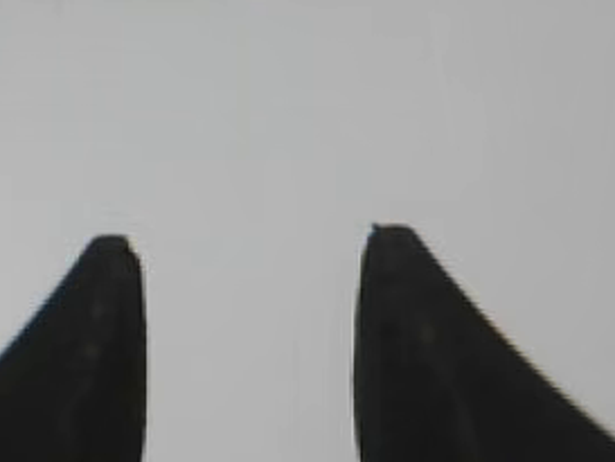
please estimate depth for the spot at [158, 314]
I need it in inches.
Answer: 14.2 in, roughly.
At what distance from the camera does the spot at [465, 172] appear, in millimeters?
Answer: Roughly 402 mm.
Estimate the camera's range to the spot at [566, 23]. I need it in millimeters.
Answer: Close to 444 mm.
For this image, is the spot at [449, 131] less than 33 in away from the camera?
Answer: Yes.
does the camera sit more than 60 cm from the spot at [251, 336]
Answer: No.
